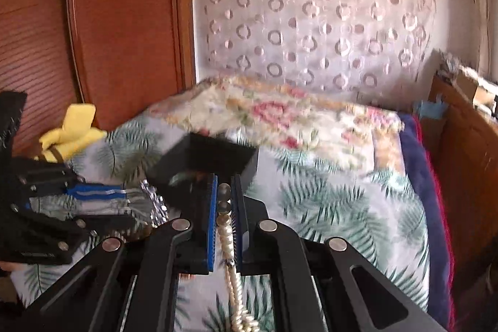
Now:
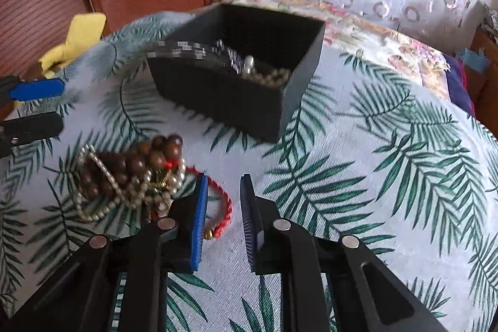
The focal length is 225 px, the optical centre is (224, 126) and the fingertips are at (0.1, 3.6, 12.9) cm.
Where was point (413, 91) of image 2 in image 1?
[329, 179]
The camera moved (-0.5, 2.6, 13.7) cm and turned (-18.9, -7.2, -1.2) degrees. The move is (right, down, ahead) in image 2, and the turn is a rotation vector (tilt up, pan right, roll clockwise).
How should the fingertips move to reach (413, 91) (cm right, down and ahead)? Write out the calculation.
Match in image 1: (329, 179)
Lens distortion: too large to triangulate
Depth ≈ 19.7 cm
Right of the camera ≈ 23.0 cm
Down from the camera ≈ -4.3 cm
From the fingertips = (right, down, depth) - fingertips = (23.0, -4.3, 19.7) - (0.1, 3.6, 12.9) = (22.9, -7.9, 6.8) cm
Would the fingertips close on that exact spot? no
